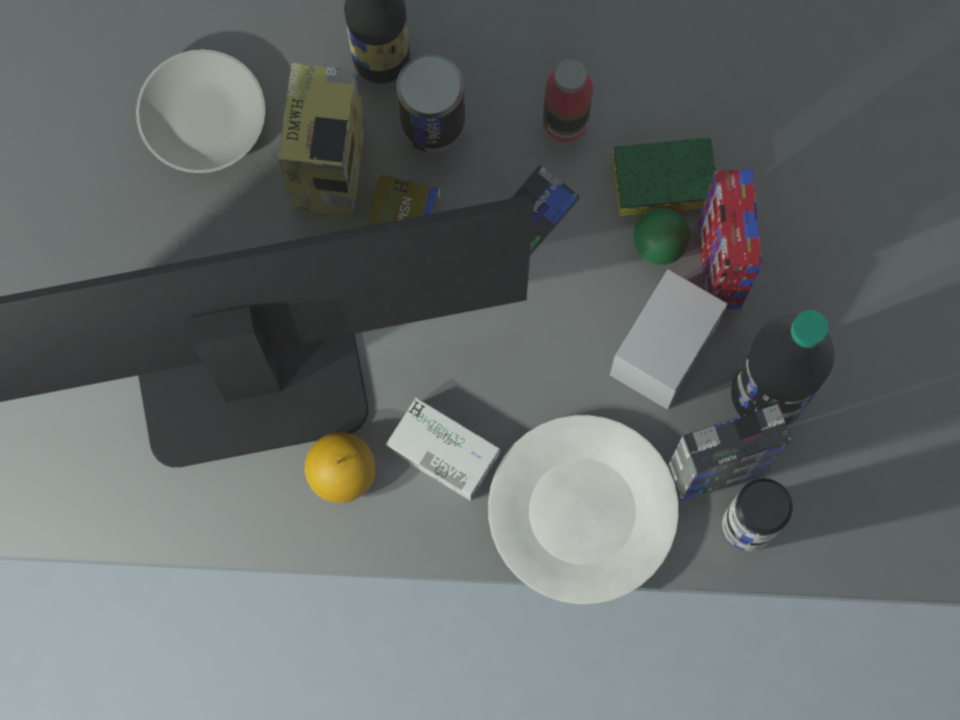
* **farther from lens, the plate near (583,509) or pixel (628,598):** Pixel (628,598)
* **the can near (431,103) to the box near (443,449) dist:** 1.1 feet
* **the can near (431,103) camera range:** 7.3 feet
